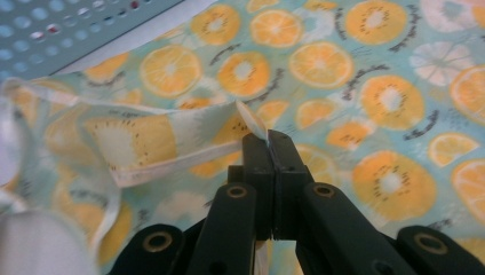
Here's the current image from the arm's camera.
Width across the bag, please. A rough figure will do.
44 millimeters.
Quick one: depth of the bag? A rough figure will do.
198 millimeters.
